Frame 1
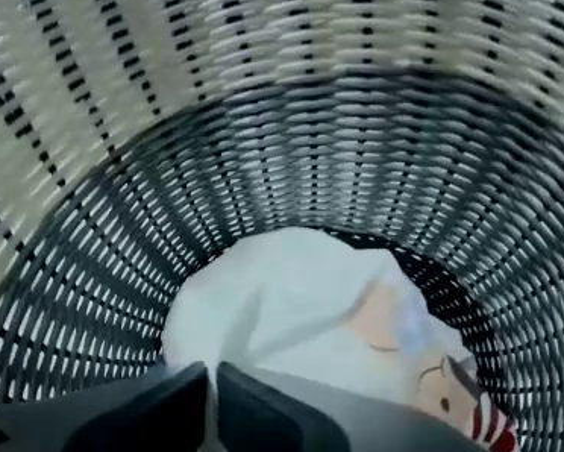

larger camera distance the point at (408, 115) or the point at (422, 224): The point at (422, 224).
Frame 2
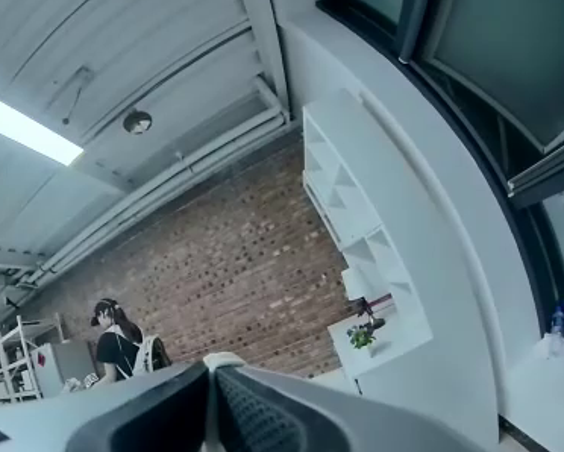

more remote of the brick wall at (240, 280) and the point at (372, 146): The brick wall at (240, 280).
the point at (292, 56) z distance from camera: 160.3 cm.
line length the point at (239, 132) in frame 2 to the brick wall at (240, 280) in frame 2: 132.5 cm.
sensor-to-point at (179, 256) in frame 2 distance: 215.2 cm.
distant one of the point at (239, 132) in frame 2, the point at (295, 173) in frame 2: The point at (295, 173) in frame 2.
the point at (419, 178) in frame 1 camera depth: 19.5 cm.
